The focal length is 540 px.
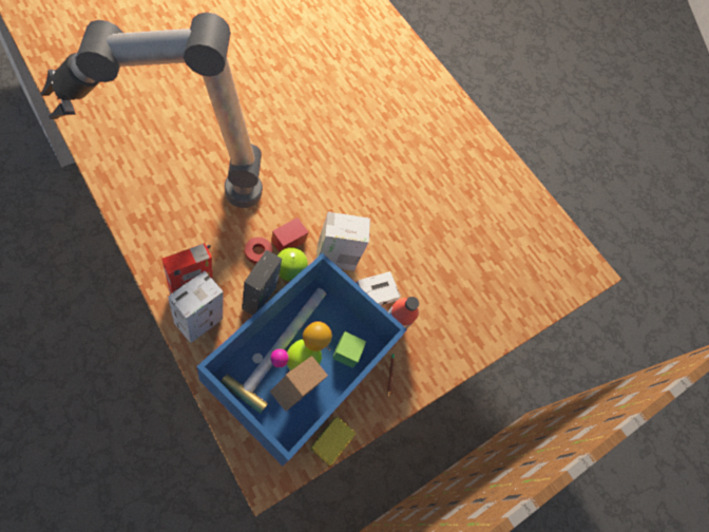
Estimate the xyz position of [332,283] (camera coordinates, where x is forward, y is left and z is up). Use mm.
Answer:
(1292, 52, -42)

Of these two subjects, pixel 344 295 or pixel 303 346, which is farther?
pixel 344 295

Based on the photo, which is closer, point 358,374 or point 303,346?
point 303,346

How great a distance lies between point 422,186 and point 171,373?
117.3cm

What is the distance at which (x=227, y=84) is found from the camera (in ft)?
3.419

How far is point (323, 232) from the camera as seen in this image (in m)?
1.287

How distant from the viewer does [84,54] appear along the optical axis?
94.1cm

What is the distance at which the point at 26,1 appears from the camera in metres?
1.532

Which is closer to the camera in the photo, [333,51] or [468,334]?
[468,334]

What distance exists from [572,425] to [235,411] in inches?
36.04

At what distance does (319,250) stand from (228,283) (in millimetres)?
234

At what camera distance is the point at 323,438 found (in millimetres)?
1158

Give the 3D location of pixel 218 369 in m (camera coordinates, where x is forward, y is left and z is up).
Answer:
(1.198, 0.305, -0.234)

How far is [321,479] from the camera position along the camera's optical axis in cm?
195.8

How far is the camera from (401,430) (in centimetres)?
210.2

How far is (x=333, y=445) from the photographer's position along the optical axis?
115.6 cm

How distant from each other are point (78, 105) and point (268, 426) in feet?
3.270
